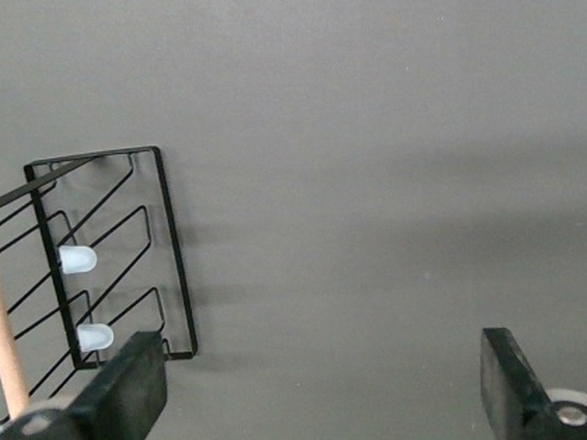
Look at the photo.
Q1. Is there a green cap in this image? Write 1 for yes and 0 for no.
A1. 0

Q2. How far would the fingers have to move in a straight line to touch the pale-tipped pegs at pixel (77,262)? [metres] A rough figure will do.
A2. 0.30 m.

